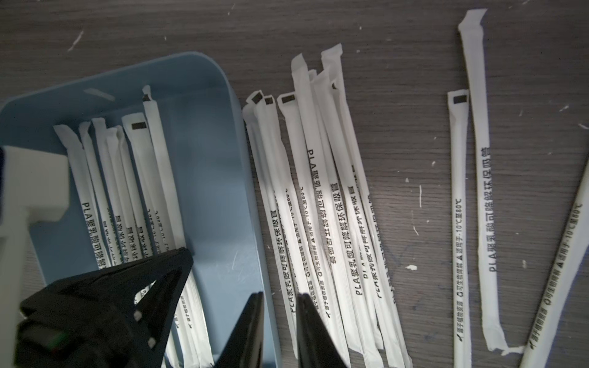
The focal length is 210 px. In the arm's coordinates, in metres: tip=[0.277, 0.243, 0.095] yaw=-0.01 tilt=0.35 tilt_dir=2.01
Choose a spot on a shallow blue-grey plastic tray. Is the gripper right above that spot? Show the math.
Shallow blue-grey plastic tray: pixel (193, 93)
Going straight down, the gripper lands at: (302, 235)
Gap right in the picture ≈ -0.090 m
Gap up in the picture ≈ 0.107 m
Picture right, in the arm's axes = (cos(yaw), sin(yaw)) = (cos(-0.01), sin(-0.01)) = (1.000, -0.010)
Picture up, in the arm's axes = (-sin(yaw), cos(yaw)) = (0.010, 1.000)
Move = gap right × picture right + gap up × picture up = -0.090 × (1.000, -0.010) + 0.107 × (0.010, 1.000) = (-0.089, 0.108) m
New position = tip + move = (0.277, 0.243) + (-0.089, 0.108) = (0.188, 0.351) m
Length of the move = √((-0.089)² + 0.108²) = 0.140 m
Lined up (within 0.02 m)? 0.140 ≥ 0.02, so no
